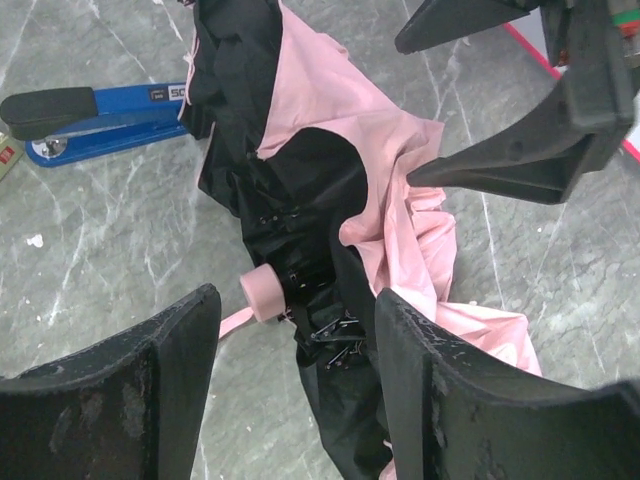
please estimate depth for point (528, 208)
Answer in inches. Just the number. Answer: 15.7
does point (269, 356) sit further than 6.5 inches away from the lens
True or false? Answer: True
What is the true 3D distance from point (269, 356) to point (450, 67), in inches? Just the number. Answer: 12.8
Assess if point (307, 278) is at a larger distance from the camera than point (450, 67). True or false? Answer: False
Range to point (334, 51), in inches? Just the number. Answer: 12.3
